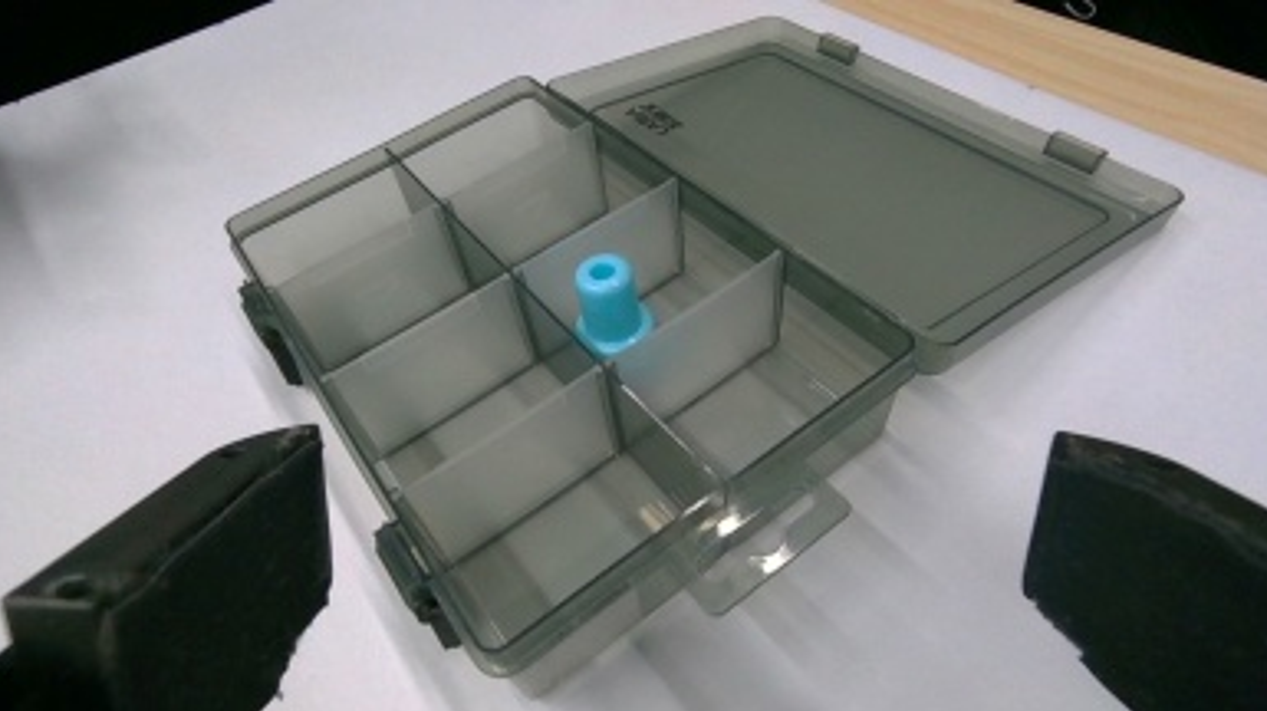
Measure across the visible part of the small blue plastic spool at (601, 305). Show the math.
True size ~ 1.8 cm
Opposite edges: (581, 314), (636, 292)
Size in pixels = sqrt((636 - 581)**2 + (314 - 292)**2) = 59 px
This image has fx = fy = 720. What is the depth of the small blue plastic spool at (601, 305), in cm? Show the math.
Distance = focal length * true size / size in pixels = 720 * 1.8 / 59 = 22.0 cm
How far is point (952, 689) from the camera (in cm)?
16.8
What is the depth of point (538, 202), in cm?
26.7
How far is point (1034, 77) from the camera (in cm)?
32.3
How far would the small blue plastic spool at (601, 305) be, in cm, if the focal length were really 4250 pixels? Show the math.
Distance = focal length * true size / size in pixels = 4250 * 1.8 / 59 = 129.7 cm
